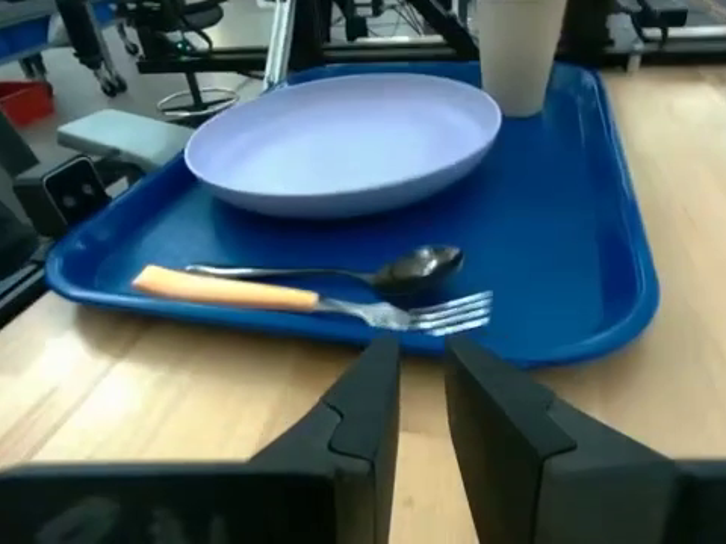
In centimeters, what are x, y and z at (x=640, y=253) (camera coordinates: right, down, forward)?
(14.5, -1.0, 25.0)

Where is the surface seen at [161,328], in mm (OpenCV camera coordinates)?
(-113, 32, 280)

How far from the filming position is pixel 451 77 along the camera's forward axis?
0.547 metres

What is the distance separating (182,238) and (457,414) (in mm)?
304

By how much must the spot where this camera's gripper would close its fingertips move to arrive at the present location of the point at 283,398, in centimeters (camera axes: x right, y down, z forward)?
(-5.2, 4.0, 12.2)

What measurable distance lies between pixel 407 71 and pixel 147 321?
0.415 meters

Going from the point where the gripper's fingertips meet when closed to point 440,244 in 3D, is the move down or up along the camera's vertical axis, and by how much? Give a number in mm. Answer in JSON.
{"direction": "up", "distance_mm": 36}

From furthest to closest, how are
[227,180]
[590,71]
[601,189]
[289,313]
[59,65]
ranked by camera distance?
[59,65], [590,71], [227,180], [601,189], [289,313]

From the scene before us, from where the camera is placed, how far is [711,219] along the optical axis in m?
0.303

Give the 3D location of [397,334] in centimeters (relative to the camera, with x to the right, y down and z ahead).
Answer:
(1.6, 2.9, 22.9)

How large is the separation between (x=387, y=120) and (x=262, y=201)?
0.197m

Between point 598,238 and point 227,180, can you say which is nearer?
point 598,238

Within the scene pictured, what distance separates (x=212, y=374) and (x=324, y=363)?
5.7cm

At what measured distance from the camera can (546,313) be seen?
0.817 ft

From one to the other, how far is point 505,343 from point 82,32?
2.241 ft

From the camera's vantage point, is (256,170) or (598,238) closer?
(598,238)

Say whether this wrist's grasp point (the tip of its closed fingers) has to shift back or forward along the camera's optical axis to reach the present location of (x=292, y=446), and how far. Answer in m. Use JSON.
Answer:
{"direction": "back", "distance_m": 0.049}

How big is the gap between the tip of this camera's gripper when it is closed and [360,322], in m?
0.153

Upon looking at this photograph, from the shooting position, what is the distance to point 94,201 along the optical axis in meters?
0.364

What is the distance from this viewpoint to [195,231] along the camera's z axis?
359 millimetres

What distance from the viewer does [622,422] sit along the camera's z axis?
20.0 cm

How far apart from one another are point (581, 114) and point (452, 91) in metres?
0.127

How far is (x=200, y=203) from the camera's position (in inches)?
15.62

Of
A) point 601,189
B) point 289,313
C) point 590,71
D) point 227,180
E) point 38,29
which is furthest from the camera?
point 38,29

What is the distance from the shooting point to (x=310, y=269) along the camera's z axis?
0.296 metres

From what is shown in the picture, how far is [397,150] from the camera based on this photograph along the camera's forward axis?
1.367ft

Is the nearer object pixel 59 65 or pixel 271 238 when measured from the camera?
pixel 271 238
